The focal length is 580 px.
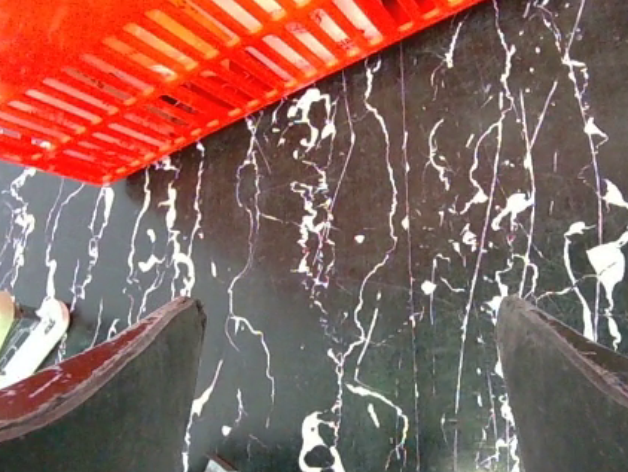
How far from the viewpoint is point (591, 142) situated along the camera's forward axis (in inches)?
9.78

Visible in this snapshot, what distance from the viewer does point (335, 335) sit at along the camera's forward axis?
0.295 meters

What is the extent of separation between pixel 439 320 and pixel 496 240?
1.77 inches

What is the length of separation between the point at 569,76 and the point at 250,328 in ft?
0.686

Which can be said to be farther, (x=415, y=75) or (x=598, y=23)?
(x=415, y=75)

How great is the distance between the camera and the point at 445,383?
0.254 metres

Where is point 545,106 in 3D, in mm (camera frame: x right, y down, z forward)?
(109, -61, 266)

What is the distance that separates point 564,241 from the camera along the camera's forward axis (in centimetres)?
24.2

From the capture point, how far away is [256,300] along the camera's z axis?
1.090 ft

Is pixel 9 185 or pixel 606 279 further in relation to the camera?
pixel 9 185

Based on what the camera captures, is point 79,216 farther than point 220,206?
Yes

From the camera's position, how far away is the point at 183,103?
1.127ft

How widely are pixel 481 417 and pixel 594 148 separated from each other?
0.416ft

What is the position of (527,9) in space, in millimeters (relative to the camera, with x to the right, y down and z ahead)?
(108, -115, 288)

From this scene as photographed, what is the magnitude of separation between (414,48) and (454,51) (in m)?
0.026

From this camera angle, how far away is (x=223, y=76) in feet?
1.065

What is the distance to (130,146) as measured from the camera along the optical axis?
1.263 ft

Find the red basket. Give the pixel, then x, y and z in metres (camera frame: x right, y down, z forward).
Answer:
[174,12], at (-0.064, -0.104, 0.276)
